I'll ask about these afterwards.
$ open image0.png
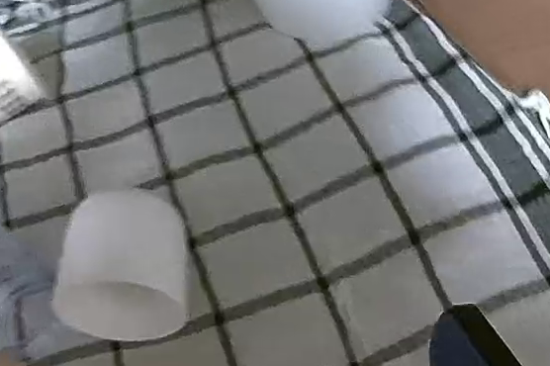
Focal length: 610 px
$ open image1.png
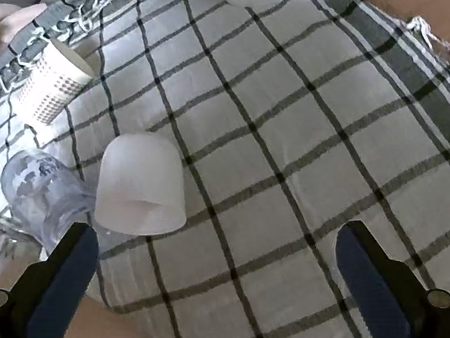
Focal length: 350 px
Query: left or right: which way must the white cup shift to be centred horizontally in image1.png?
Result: Right
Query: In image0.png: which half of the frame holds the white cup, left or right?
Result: Left
